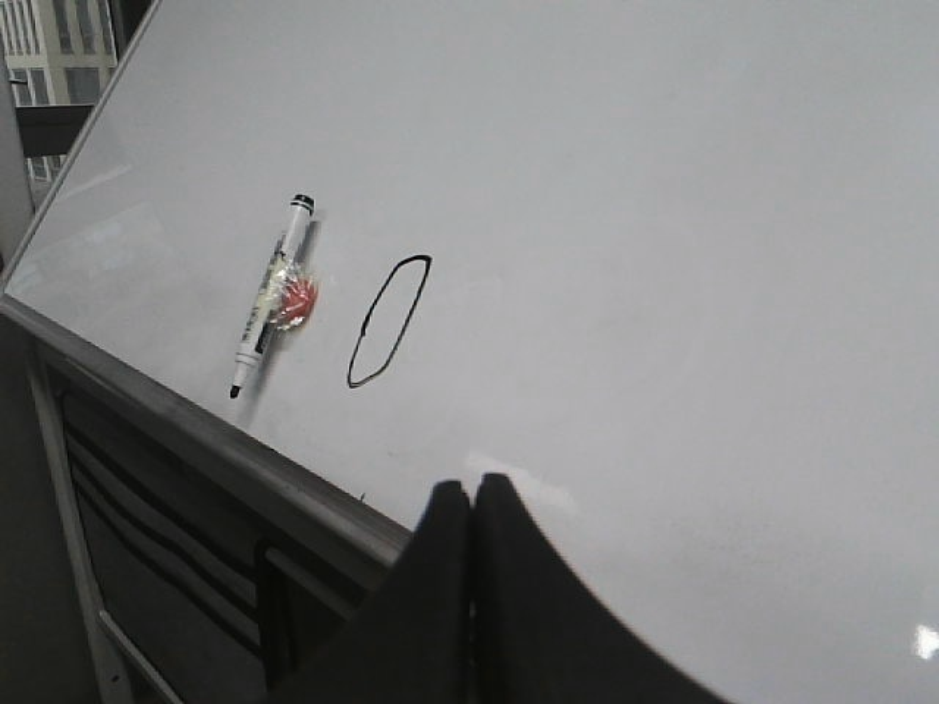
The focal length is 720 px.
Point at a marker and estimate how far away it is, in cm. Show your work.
Location: (258, 329)
Opposite edges: (233, 398), (307, 197)
Apparent size = sqrt((307 - 233)^2 + (398 - 197)^2) = 214 px
Physical size ≈ 13.7 cm
Depth = focal length * physical size / apparent size = 720 * 13.7 / 214 = 46.1 cm
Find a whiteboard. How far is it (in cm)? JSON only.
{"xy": [669, 204], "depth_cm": 33.2}
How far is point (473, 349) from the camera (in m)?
0.369
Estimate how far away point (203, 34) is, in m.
0.681
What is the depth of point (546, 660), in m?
0.067
